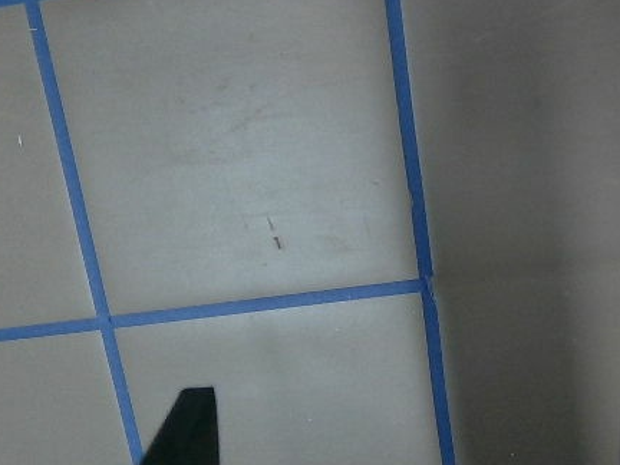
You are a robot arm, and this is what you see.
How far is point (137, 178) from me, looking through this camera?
about 18.9 inches
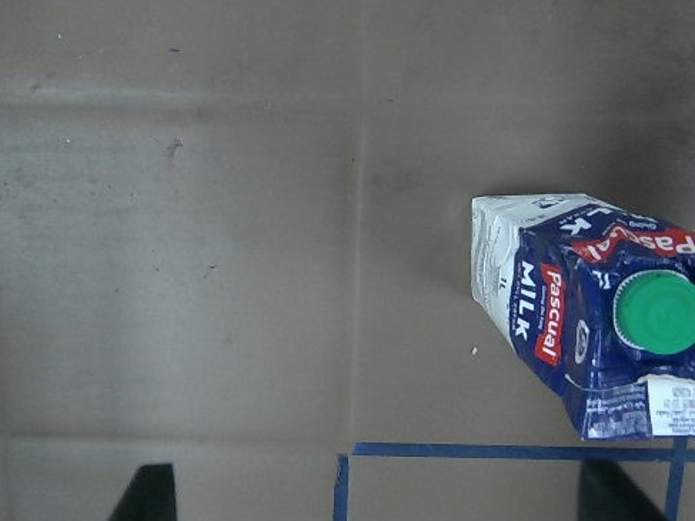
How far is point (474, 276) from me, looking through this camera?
about 17.0 inches
